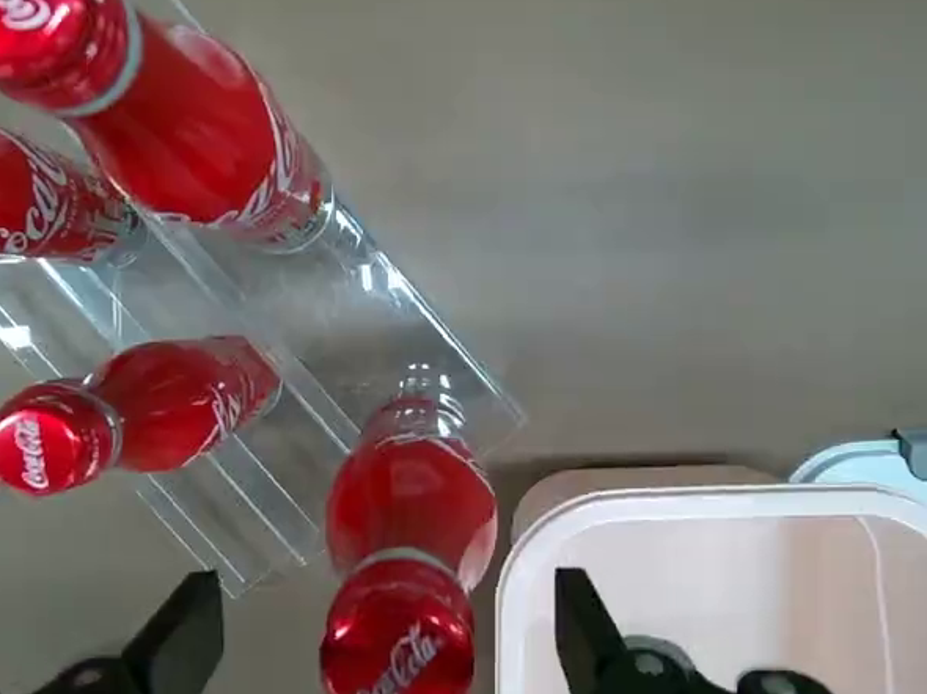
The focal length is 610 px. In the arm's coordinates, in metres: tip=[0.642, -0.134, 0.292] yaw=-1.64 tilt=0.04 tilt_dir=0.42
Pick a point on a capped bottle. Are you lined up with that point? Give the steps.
Capped bottle: pixel (410, 614)
Where the gripper would land: (392, 576)
Error right in the image ≈ 0.007 m
Error up in the image ≈ 0.014 m, after correcting for the viewing angle (in raw pixels, the point is below the landing spot)
Image right, in the arm's axes = (cos(yaw), sin(yaw)) = (cos(-1.64), sin(-1.64)) = (-0.069, -0.998)
Image up, in the arm's axes = (-sin(yaw), cos(yaw)) = (0.998, -0.069)
Move = error right · image right + error up · image up = 0.007 · (-0.069, -0.998) + 0.014 · (0.998, -0.069) = (0.013, -0.008) m
Goal = tip + move = (0.642, -0.134) + (0.013, -0.008) = (0.655, -0.142) m
Distance to move = √(0.013² + (-0.008)²) = 0.015 m
Lined up (within 0.02 m)? 0.015 < 0.02, so yes
